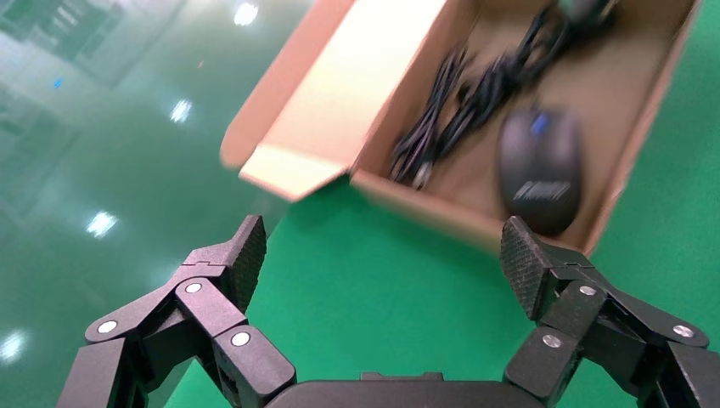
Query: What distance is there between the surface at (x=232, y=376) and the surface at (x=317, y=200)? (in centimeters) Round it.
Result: Roughly 28 centimeters in a straight line.
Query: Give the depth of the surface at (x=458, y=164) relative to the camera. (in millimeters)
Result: Maybe 324 millimeters.
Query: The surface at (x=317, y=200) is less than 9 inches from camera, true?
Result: No.
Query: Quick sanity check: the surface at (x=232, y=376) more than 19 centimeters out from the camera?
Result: No.
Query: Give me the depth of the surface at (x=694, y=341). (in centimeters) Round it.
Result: Somewhere near 9 centimeters.
